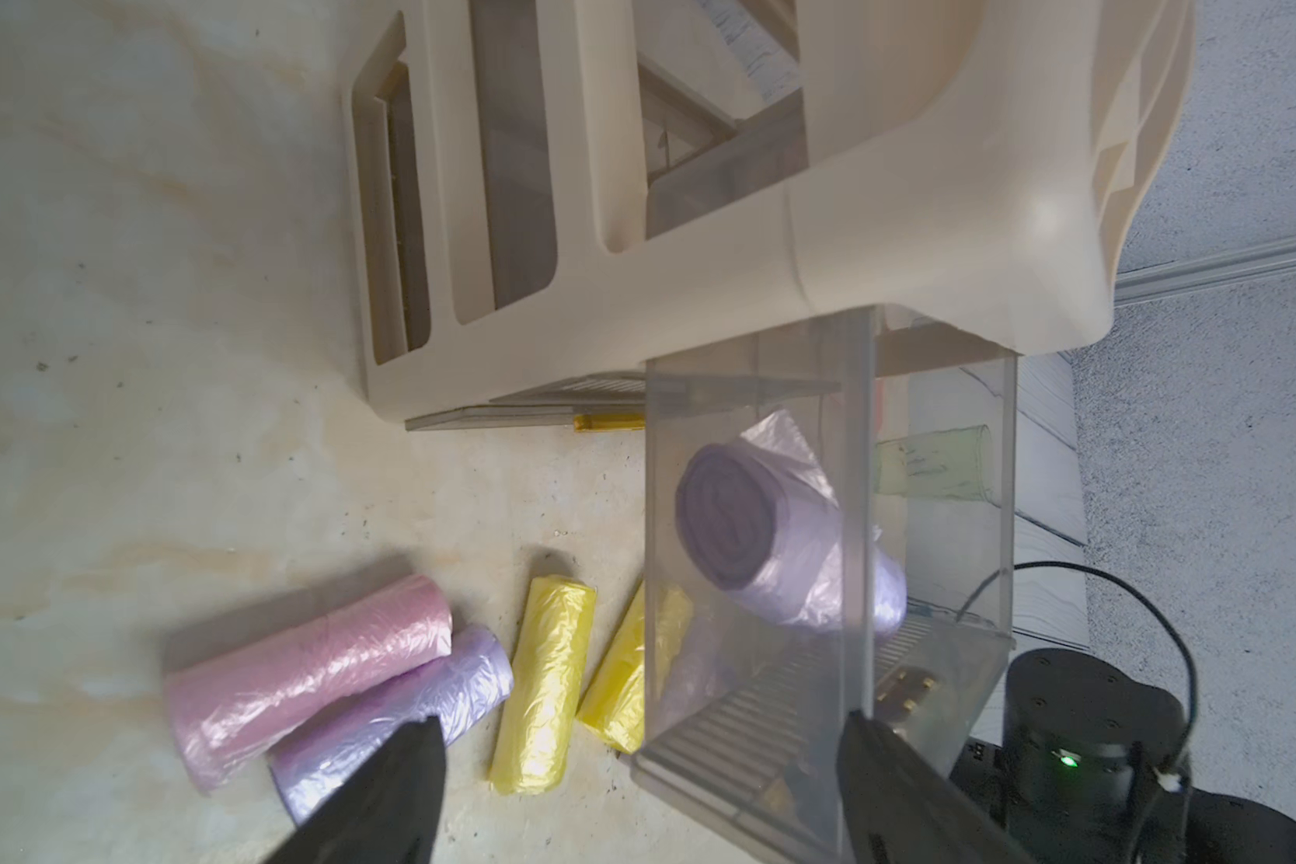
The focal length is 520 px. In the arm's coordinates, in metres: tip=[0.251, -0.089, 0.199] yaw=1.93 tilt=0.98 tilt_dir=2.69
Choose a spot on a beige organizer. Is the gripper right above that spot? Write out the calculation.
Beige organizer: pixel (607, 209)
Where the gripper would land: (317, 616)
Offset right in the image ≈ 0.013 m
Offset up in the image ≈ 0.109 m
Image right, in the arm's axes = (cos(yaw), sin(yaw)) = (cos(1.93), sin(1.93)) = (-0.352, 0.936)
Image up, in the arm's axes = (-sin(yaw), cos(yaw)) = (-0.936, -0.352)
Move = offset right × image right + offset up × image up = 0.013 × (-0.352, 0.936) + 0.109 × (-0.936, -0.352) = (-0.107, -0.026) m
New position = tip + move = (0.251, -0.089) + (-0.107, -0.026) = (0.144, -0.115) m
Length of the move = √((-0.107)² + (-0.026)²) = 0.110 m
Lined up (within 0.02 m)? 0.110 ≥ 0.02, so no
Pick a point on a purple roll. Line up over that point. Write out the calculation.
Purple roll: pixel (457, 688)
Where the gripper would land: (317, 616)
Offset right in the image ≈ 0.057 m
Offset up in the image ≈ -0.035 m
Image right, in the arm's axes = (cos(yaw), sin(yaw)) = (cos(1.93), sin(1.93)) = (-0.352, 0.936)
Image up, in the arm's axes = (-sin(yaw), cos(yaw)) = (-0.936, -0.352)
Move = offset right × image right + offset up × image up = 0.057 × (-0.352, 0.936) + (-0.035) × (-0.936, -0.352) = (0.013, 0.066) m
New position = tip + move = (0.251, -0.089) + (0.013, 0.066) = (0.264, -0.023) m
Length of the move = √(0.013² + 0.066²) = 0.067 m
Lined up to begin with (within 0.02 m)? 0.067 ≥ 0.02, so no
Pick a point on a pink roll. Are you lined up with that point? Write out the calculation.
Pink roll: pixel (239, 698)
Where the gripper would land: (317, 616)
Offset right in the image ≈ -0.025 m
Offset up in the image ≈ -0.022 m
Image right, in the arm's axes = (cos(yaw), sin(yaw)) = (cos(1.93), sin(1.93)) = (-0.352, 0.936)
Image up, in the arm's axes = (-sin(yaw), cos(yaw)) = (-0.936, -0.352)
Move = offset right × image right + offset up × image up = -0.025 × (-0.352, 0.936) + (-0.022) × (-0.936, -0.352) = (0.029, -0.016) m
New position = tip + move = (0.251, -0.089) + (0.029, -0.016) = (0.280, -0.105) m
Length of the move = √(0.029² + (-0.016)²) = 0.033 m
Lined up (within 0.02 m)? 0.033 ≥ 0.02, so no
